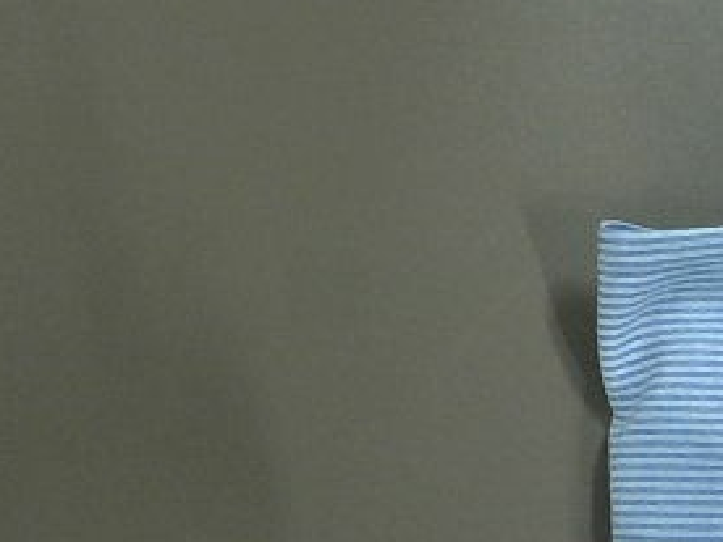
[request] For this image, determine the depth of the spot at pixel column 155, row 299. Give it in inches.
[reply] It's 11.0 inches away.
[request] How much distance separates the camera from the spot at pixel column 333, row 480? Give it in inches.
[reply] Maybe 10.7 inches.
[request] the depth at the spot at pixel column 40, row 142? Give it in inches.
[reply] 11.3 inches or so.
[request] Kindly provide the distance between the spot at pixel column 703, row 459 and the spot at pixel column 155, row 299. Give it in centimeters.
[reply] 13.0 centimeters
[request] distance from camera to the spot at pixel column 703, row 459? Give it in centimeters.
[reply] The camera is 27.6 centimeters from the spot at pixel column 703, row 459.
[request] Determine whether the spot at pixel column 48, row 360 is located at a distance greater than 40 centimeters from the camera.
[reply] No
